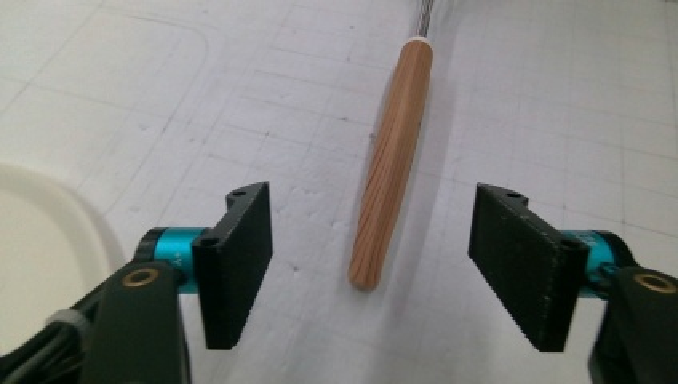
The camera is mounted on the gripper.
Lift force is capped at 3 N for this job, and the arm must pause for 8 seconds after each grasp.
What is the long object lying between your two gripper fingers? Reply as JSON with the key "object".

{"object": "wooden handle"}

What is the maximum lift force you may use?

The maximum lift force is 3 N.

Is the width of the handle at (395, 151) above 4 centimeters? Write 1 for yes and 0 for no.

0

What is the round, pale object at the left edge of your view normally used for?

It looks like a plate or dish, which is normally used for holding food.

Guess how far the handle at (395, 151) is from the lens. I need it in cm.

15 centimeters

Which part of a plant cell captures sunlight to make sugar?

The chloroplast captures sunlight to make sugar.

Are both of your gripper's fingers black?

Yes, both are black.

